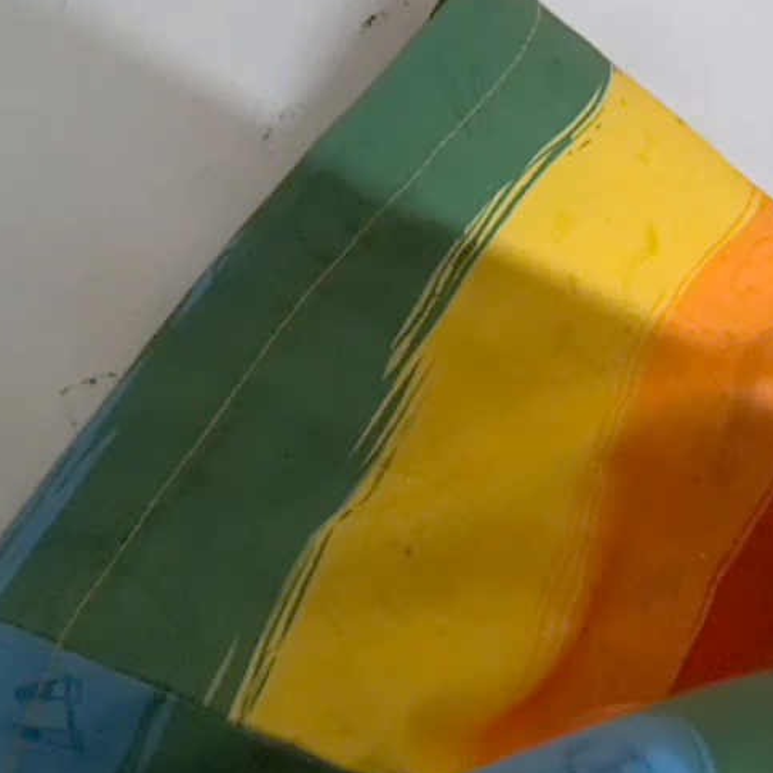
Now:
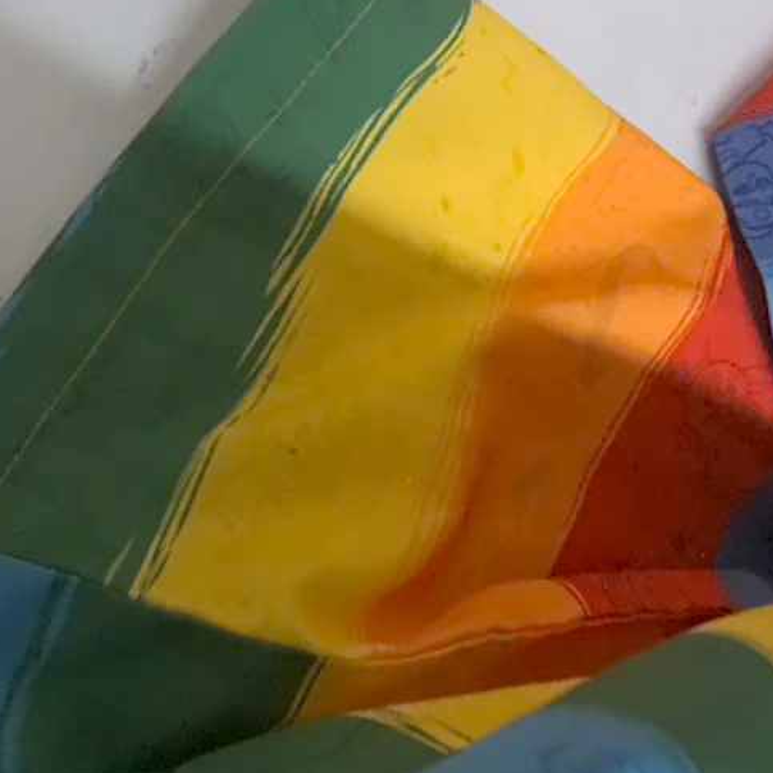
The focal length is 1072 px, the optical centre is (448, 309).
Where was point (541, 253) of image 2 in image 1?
[673, 337]
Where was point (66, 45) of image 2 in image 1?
[191, 109]
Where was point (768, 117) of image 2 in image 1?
out of view
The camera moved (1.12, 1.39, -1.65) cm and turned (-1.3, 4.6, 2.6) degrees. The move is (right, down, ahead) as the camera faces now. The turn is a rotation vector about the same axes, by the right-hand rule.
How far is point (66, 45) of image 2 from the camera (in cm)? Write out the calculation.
Match in image 1: (191, 109)
Lens distortion: small, but non-square pixels can throw off triangulation
Estimated depth ≈ 25.7 cm
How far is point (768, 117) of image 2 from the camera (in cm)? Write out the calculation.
Match in image 1: out of view, so can't triangulate
Estimated depth ≈ 38.1 cm
